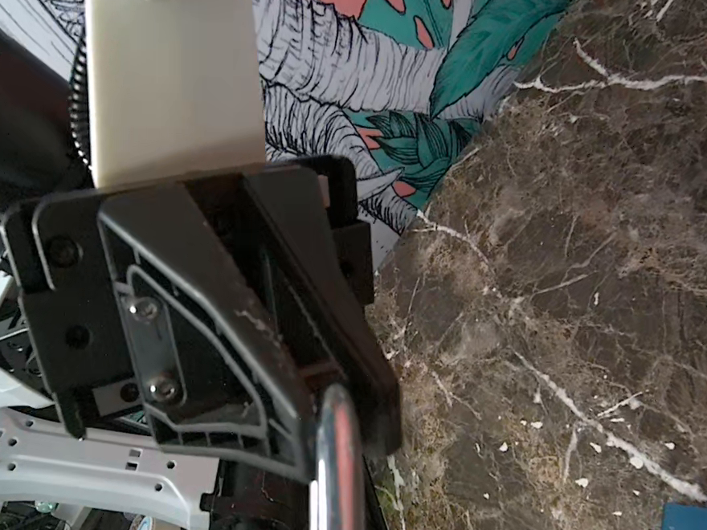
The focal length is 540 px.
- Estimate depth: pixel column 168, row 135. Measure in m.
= 0.149
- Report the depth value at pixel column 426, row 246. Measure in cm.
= 61.7
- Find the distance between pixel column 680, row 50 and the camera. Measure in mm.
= 457
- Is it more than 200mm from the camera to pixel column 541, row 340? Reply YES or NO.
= YES.
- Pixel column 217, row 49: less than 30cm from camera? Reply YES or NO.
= YES.
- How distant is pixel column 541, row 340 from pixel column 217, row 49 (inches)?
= 13.7
